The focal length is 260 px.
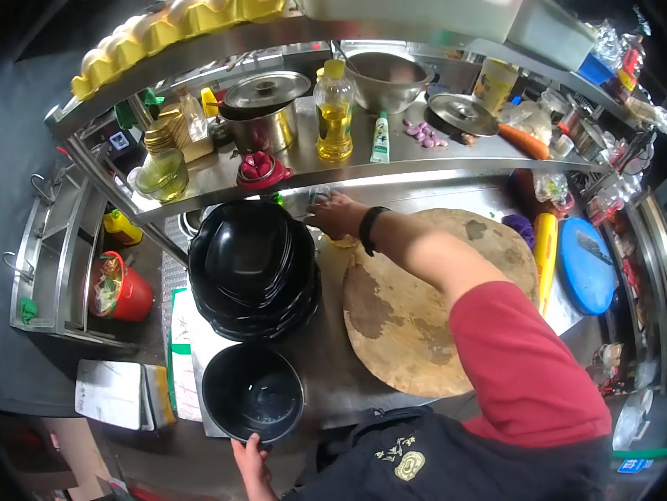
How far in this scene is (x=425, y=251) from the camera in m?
0.298

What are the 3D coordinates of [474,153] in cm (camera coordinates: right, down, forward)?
(33.3, -23.2, 51.1)

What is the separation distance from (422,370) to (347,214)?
327 millimetres

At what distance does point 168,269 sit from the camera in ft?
5.204

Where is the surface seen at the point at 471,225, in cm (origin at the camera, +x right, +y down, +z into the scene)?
(34.1, -6.2, 56.9)

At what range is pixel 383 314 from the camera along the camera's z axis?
481mm

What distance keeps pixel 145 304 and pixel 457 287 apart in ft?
5.841

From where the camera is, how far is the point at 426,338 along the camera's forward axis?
45.9 centimetres

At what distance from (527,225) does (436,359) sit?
631 millimetres

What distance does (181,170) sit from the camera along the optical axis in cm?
42.7

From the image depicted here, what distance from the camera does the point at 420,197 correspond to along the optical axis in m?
0.813

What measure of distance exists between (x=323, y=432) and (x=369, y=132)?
72.7 centimetres

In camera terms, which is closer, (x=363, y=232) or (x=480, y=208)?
(x=363, y=232)

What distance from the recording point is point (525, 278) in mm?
498

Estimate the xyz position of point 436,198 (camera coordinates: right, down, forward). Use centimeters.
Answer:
(34.6, -17.5, 80.6)

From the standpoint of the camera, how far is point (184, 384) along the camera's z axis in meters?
0.999

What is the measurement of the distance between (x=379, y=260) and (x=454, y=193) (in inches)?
19.77

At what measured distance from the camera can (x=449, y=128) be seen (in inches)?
19.96

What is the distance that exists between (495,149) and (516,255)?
274 mm
